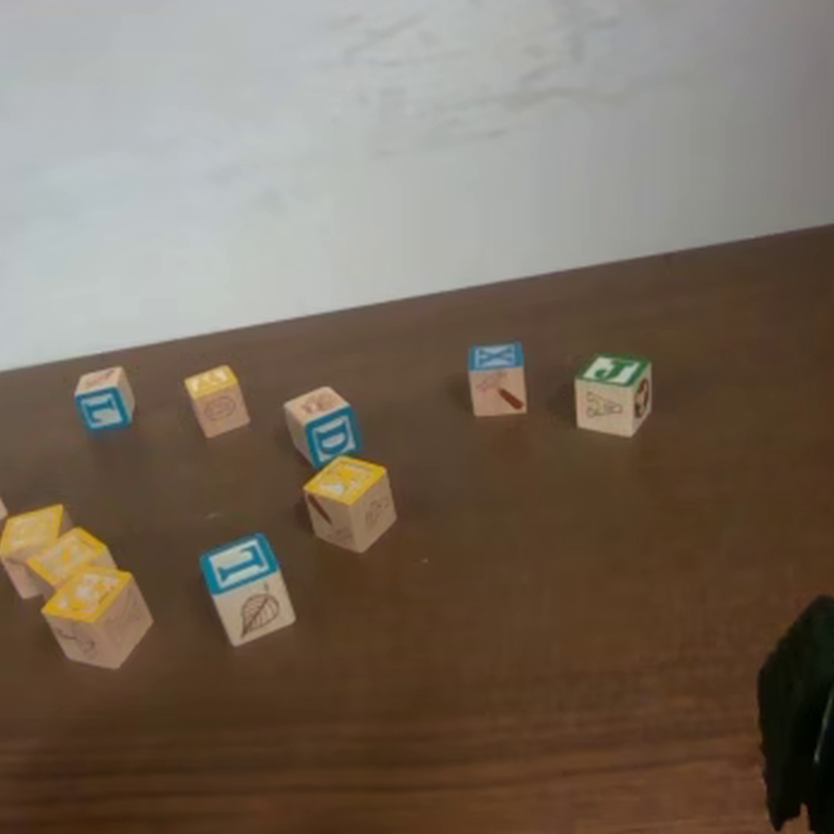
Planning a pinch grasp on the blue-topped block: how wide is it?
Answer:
3.0cm
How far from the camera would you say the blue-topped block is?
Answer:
32.7cm
